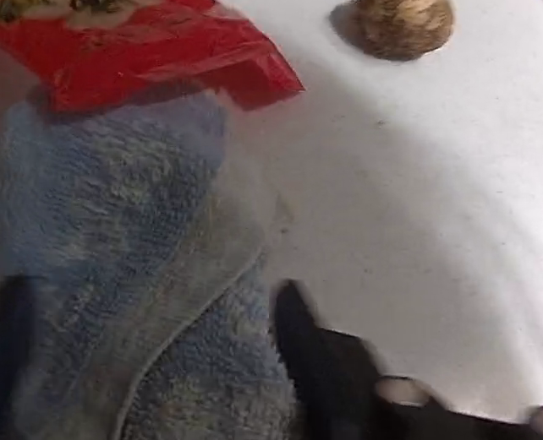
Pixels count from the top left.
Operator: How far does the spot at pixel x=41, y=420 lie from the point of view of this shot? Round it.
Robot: 0.08 m
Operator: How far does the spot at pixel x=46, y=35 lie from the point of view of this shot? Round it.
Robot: 0.12 m
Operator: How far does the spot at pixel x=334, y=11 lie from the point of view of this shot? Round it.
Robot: 0.19 m
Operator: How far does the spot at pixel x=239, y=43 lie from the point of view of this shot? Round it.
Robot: 0.14 m
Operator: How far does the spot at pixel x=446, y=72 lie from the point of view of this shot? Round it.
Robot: 0.18 m
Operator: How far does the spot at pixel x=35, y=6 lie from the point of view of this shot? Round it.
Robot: 0.13 m
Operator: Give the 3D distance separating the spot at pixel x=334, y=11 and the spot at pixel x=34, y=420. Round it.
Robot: 0.17 m
